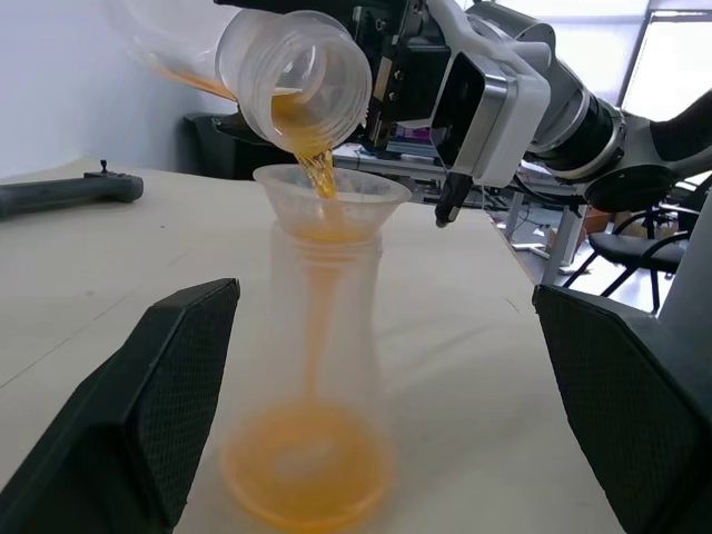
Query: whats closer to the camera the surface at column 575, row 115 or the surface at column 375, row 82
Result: the surface at column 375, row 82
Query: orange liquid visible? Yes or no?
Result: yes
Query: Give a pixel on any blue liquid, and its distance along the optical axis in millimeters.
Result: I'd need a view that shows the blue liquid, and this one doesn't.
